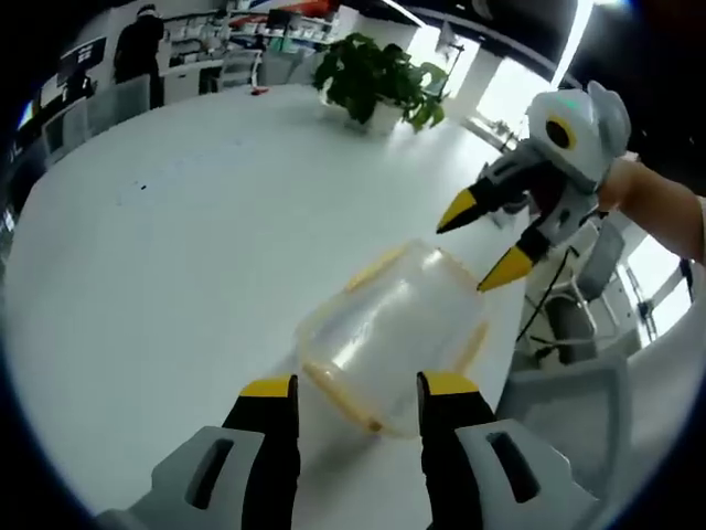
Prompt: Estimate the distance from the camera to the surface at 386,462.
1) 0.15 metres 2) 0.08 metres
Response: 1

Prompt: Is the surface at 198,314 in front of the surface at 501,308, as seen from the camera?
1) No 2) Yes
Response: 2

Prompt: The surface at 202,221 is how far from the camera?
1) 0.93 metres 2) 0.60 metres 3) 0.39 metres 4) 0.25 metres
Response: 4

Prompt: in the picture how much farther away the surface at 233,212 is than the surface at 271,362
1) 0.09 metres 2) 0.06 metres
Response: 1

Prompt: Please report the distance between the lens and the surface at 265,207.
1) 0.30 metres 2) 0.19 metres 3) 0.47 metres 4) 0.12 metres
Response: 1

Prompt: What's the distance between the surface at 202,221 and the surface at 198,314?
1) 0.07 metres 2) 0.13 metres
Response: 2

